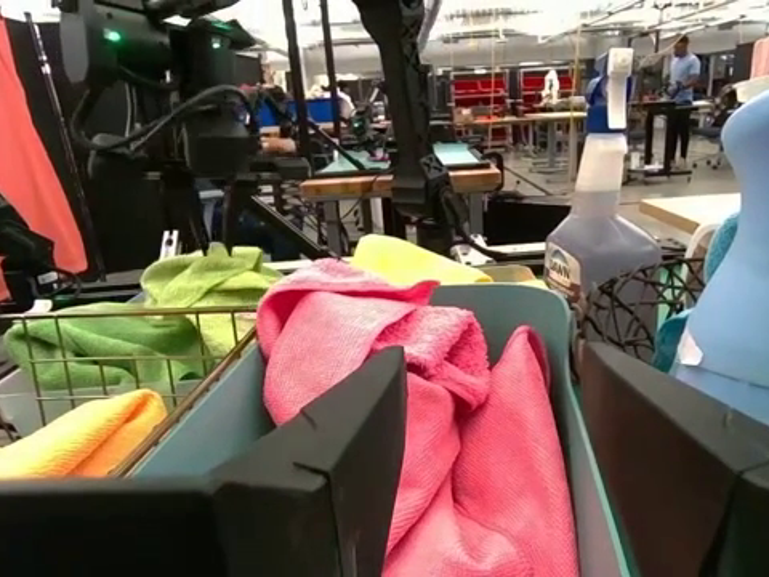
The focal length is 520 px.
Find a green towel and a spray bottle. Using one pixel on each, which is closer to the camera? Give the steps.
Green towel: pixel (119, 335), depth ≈ 37.1 cm
Spray bottle: pixel (599, 247), depth ≈ 43.7 cm
Compare the depths: 37.1 < 43.7
Answer: green towel
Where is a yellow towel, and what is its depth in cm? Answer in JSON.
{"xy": [390, 257], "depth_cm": 52.3}
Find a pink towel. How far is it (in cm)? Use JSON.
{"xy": [483, 518], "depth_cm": 27.8}
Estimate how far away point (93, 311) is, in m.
0.358
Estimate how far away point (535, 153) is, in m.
5.370
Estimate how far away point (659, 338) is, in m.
0.354
